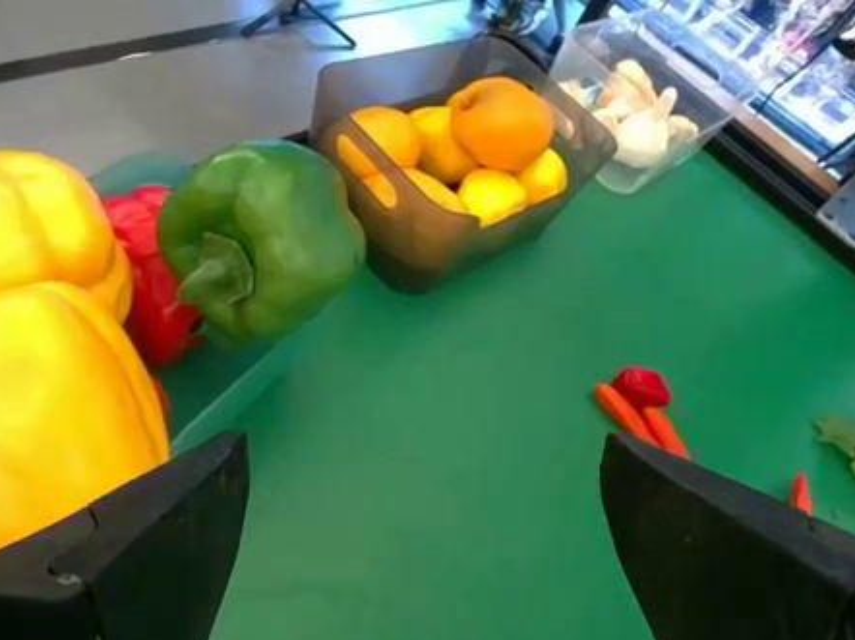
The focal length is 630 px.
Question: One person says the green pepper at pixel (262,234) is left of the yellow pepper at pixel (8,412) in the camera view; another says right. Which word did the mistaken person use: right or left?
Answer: Left

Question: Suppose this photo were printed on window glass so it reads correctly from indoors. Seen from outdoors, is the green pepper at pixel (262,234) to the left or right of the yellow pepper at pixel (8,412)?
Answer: Left

